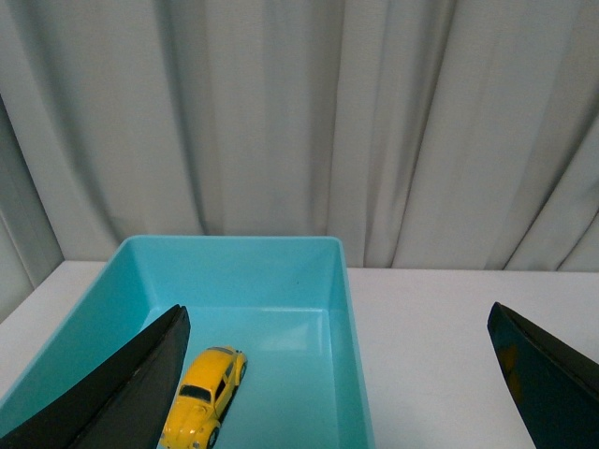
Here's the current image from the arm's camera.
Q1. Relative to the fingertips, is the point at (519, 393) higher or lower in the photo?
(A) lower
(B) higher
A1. (A)

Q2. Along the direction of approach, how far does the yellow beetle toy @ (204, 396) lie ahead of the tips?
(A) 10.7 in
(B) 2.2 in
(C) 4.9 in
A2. (C)

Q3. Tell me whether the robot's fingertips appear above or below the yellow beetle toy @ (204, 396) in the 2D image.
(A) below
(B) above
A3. (B)

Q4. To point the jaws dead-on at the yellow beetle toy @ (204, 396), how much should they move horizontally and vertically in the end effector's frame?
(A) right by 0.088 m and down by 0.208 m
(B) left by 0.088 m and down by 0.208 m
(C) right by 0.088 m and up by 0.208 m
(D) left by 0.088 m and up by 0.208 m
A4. (B)

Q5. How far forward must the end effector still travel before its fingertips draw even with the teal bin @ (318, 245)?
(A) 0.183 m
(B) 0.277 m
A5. (B)

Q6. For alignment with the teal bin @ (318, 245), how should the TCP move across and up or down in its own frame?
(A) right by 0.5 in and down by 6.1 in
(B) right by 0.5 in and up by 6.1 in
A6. (A)

